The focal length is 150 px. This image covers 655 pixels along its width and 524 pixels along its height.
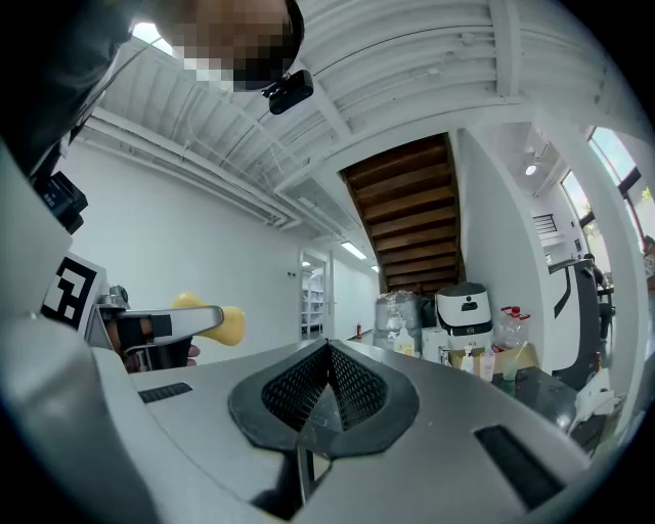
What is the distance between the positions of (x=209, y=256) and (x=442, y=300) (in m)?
2.640

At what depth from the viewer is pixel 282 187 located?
5.375 feet

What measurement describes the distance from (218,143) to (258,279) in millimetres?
1771

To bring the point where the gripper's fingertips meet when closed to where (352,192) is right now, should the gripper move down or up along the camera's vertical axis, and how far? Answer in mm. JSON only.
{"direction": "up", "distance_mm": 923}

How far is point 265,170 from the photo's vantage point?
66.81 inches

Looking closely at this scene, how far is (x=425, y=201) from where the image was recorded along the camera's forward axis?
158.0cm

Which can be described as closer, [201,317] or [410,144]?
[201,317]

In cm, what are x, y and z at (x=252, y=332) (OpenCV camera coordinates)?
(-101.8, 90.8, 183.6)

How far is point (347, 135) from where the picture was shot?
119.4 cm

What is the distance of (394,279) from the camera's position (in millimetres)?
2604

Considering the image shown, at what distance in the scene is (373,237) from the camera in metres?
2.180

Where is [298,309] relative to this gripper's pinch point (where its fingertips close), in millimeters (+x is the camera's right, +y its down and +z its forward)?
(-515, 730, 2450)

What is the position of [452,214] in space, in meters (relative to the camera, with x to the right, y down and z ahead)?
(1.528, -0.611, 1.557)

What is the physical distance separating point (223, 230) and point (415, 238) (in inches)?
101.13

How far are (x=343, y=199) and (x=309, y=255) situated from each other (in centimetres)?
137.4

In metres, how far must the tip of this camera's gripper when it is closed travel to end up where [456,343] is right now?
1.676

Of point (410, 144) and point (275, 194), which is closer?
point (410, 144)

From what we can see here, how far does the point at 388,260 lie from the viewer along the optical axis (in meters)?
2.344

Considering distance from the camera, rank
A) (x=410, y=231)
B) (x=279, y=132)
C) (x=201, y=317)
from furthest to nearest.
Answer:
(x=410, y=231)
(x=279, y=132)
(x=201, y=317)

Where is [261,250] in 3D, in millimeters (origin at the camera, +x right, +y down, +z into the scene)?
(-998, -203, 2174)

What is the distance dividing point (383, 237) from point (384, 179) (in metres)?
0.836

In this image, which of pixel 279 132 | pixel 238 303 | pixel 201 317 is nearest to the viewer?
pixel 201 317

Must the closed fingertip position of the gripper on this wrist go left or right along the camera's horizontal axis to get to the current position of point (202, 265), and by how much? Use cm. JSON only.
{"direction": "left", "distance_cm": 145.0}

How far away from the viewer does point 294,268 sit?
264.7 cm

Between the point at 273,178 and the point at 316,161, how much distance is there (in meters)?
0.791

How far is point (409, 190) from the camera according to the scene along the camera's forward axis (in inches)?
63.92
